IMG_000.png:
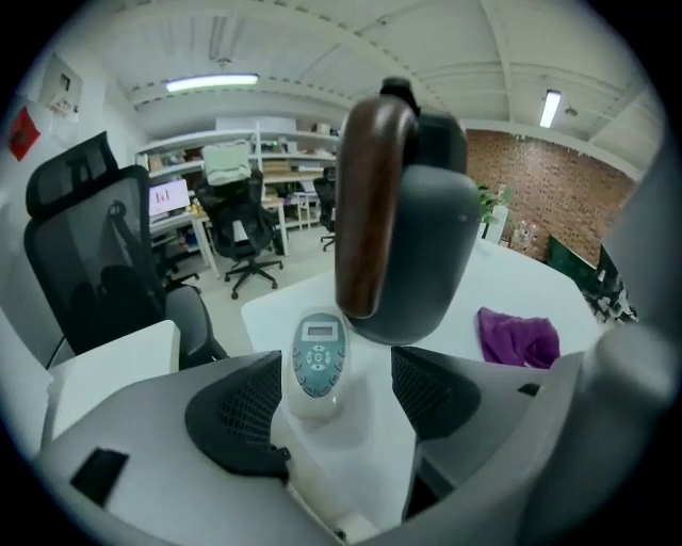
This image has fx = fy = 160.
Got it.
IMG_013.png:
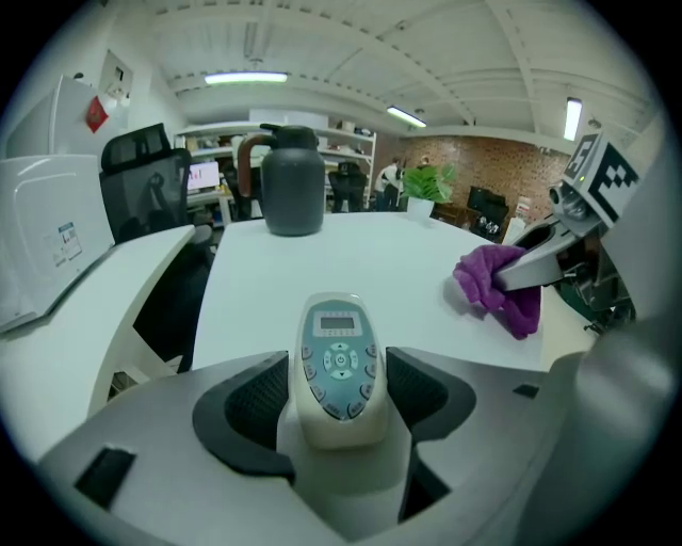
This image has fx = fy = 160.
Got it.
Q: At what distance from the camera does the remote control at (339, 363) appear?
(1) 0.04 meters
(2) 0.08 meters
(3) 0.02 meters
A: 2
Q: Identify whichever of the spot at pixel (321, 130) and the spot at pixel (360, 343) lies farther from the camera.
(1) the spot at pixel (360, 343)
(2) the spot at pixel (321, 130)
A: 2
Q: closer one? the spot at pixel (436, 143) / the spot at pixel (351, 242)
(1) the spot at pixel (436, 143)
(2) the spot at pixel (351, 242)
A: 2
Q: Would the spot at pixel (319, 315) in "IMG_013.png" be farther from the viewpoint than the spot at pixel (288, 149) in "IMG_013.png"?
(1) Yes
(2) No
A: 2
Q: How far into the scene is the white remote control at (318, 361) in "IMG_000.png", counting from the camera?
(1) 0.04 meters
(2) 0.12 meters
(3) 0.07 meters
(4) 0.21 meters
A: 2
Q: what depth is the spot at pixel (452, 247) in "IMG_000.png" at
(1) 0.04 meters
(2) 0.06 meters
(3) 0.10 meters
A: 3
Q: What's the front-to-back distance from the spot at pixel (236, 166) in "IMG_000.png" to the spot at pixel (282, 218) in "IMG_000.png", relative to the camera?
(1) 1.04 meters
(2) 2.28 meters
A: 1
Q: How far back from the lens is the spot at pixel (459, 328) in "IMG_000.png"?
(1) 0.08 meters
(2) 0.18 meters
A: 2
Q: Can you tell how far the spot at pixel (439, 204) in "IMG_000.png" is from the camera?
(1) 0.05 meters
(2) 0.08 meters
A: 2
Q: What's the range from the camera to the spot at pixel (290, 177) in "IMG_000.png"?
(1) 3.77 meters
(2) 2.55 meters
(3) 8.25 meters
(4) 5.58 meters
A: 2
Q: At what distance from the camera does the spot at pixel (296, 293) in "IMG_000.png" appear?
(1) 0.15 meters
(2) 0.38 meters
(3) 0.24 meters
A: 3
